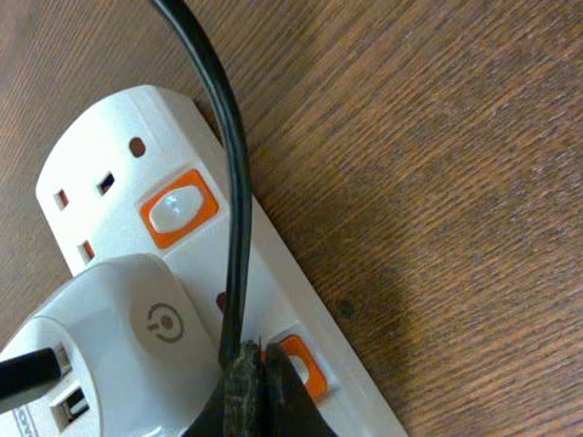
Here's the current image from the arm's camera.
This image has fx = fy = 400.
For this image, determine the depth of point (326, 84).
11.7 centimetres from the camera.
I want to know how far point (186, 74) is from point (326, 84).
It's about 5.5 centimetres.
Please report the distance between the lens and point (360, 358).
It's roughly 11.5 centimetres from the lens.
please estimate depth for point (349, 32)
About 11.3 centimetres from the camera.
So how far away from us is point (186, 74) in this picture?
Its depth is about 14.0 centimetres.
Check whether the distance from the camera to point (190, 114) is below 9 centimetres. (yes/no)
No.
